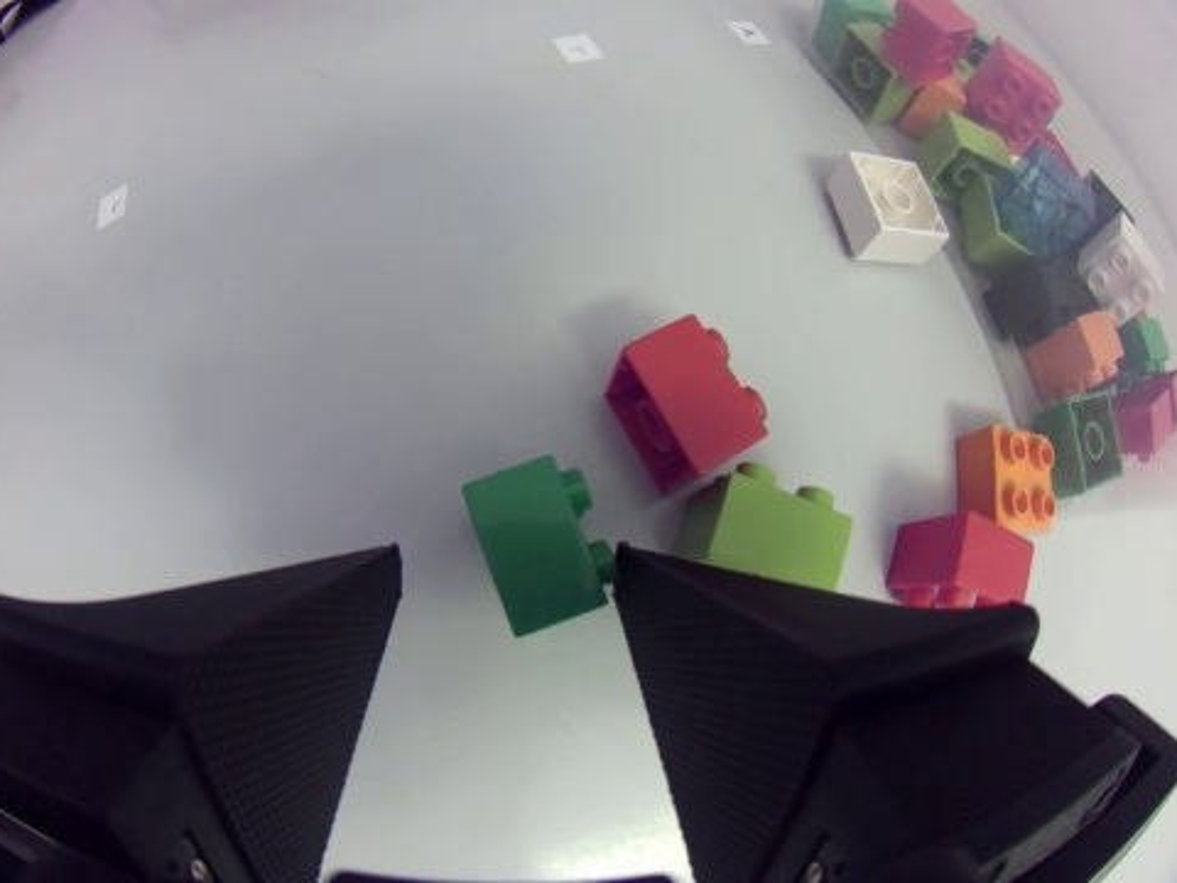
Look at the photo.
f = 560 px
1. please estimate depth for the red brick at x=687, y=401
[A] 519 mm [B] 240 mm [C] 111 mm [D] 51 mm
C
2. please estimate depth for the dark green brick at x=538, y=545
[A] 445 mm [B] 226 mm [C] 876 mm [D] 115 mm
D
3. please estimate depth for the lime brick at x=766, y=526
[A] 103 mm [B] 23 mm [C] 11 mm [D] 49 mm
A
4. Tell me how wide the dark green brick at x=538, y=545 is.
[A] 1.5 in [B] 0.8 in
B
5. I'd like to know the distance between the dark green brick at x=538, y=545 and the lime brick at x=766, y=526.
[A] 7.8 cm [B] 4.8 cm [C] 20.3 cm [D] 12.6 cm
B
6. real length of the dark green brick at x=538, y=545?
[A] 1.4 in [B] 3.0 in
A
